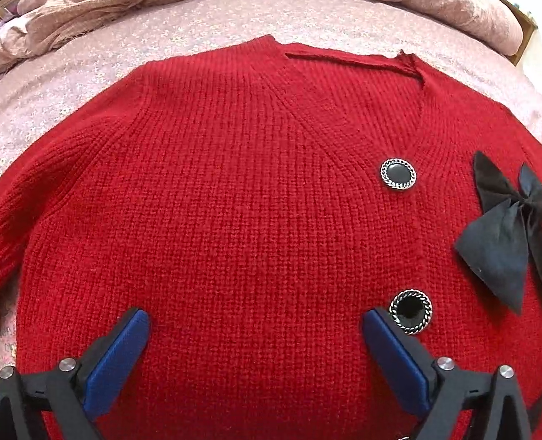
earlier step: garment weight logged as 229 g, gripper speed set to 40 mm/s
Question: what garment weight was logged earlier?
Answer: the logged garment weight was 229 g.

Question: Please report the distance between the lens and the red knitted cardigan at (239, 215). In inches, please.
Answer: around 4.5 inches

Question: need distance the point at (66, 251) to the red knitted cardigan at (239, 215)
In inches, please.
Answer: around 3.8 inches

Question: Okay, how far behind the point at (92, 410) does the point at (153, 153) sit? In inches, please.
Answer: around 3.4 inches

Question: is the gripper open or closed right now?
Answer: the gripper is open, with its two fingers spread apart.

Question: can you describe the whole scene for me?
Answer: a red ribbed cardigan is spread out on a shiny pale pink cover, with dark buttons down its front and a black bow on the right. some bunched-up pinkish fabric lies along the top edge. two black gripper fingers with blue inner pads come in from the bottom corners.

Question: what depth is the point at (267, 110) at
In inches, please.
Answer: around 5.8 inches

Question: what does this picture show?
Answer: a red knitted cardigan with dark, silver-rimmed buttons and a black bow is laid out on a pale pink cover, with two gripper fingers reaching in from the bottom.

